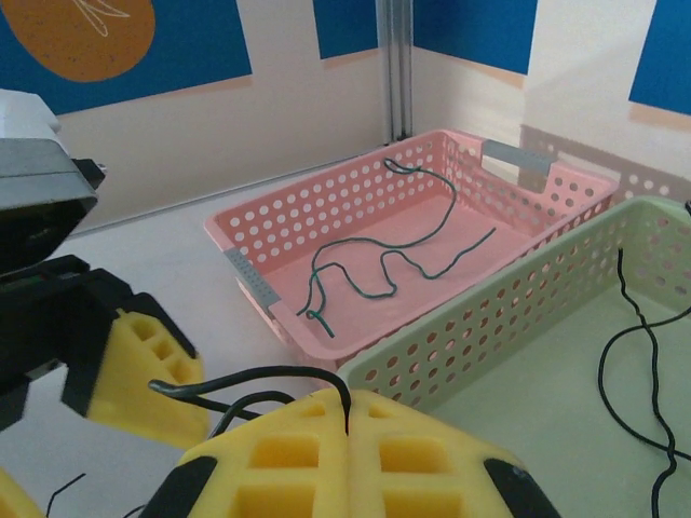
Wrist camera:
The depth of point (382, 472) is 61mm.
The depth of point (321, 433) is 72mm.
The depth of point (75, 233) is 583mm.
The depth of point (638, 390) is 278mm.
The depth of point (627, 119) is 374mm.
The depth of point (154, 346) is 182mm.
